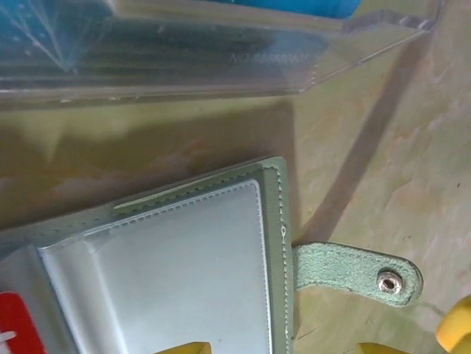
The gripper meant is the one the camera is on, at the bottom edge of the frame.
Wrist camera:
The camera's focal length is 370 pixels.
**Looking at this photo, what's the depth of the red credit card at x=11, y=345? Answer in centimetres.**
Its depth is about 8 cm.

**Tell me the distance from the viewpoint to the snap strap at x=357, y=273. Answer in centimetres.**
Around 14 cm.

**Is the snap strap at x=357, y=273 rightward of where the gripper currently is? True or false?**
True

**Which side of the fingers is the red credit card at x=11, y=345 on, and how far over? Answer in centimetres.**
Something like 6 cm left.

